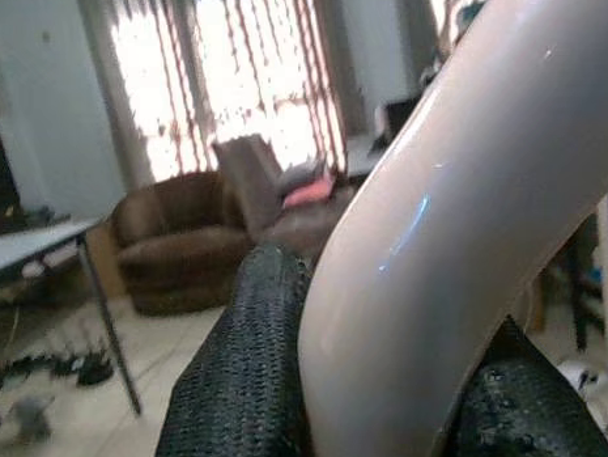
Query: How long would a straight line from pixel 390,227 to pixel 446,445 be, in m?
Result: 0.026 m
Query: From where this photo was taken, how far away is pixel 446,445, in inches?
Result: 2.4 in
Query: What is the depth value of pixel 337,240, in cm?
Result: 7.1 cm
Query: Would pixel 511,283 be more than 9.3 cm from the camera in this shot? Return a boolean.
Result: false
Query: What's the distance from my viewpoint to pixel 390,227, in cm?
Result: 6.3 cm
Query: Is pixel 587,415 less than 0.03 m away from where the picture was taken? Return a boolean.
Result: false
